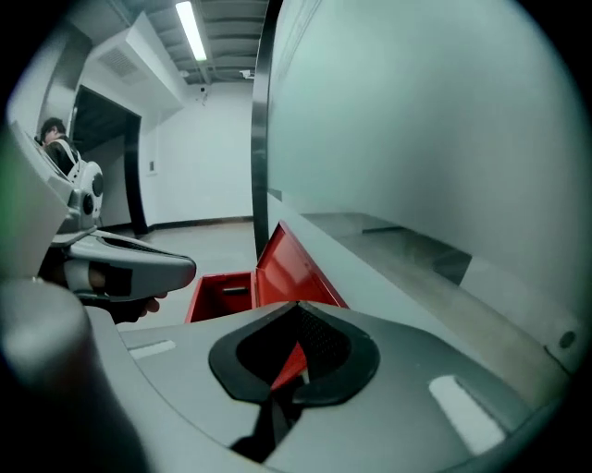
Between the box at pixel column 223, row 294 and point column 177, row 249, the distance is 2.03 meters.
Relative to the camera, point column 177, row 249 is deeper than point column 330, row 142 by 1.51 meters.
From the lens, point column 404, row 122 is about 0.08 meters away.
The 3D distance between point column 233, row 163 and point column 177, row 225 comes to 1.90 meters.
Between point column 178, row 234 and the box at pixel column 223, row 294, the lens is nearest to the box at pixel column 223, row 294.
By my estimate, point column 233, row 163 is 2.53 meters from the camera.
From where the picture was taken, point column 224, row 246 is about 1.93 meters away.
In camera coordinates, point column 177, row 225 has a depth of 2.58 meters.
